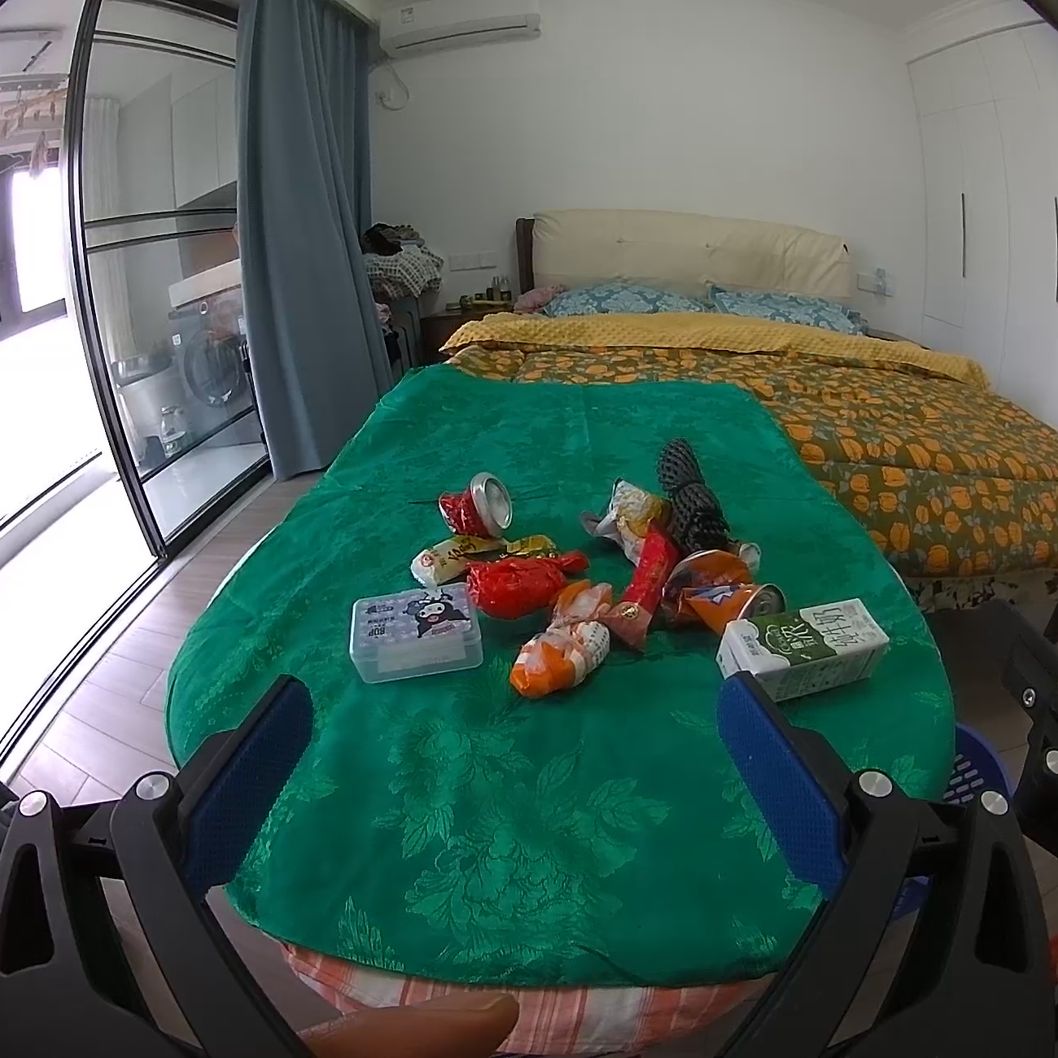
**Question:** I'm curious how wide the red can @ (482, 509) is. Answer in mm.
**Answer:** 50

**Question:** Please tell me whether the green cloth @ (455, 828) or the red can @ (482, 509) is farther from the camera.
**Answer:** red can

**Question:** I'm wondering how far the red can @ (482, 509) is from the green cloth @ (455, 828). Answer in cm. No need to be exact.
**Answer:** 26

